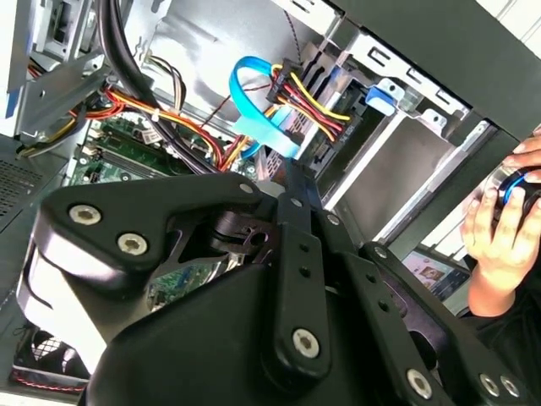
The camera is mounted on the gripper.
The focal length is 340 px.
[request] camera to the spot at pixel (351, 104) distance pls
(in cm) Digits only.
[reply] 19.7
[request] which is nearer, the spot at pixel (521, 70) or the spot at pixel (367, 72)
[reply] spot at pixel (521, 70)
[request] the depth at the spot at pixel (63, 26) (cm)? Digits only.
[reply] 28.1
[request] Tell me the distance from the camera to the spot at pixel (259, 31). (in cm) Digits only.
[reply] 30.5
[request] how far away is the spot at pixel (351, 104) from the spot at pixel (63, 26)
(in cm) Digits only.
[reply] 25.6
[request] What's the 3D distance the spot at pixel (259, 31) to the spot at pixel (18, 223) (cm)? Digits only.
[reply] 26.9
[request] How far away does the spot at pixel (249, 359) sit from the point where this was shot (cm)? Digits only.
[reply] 6.4
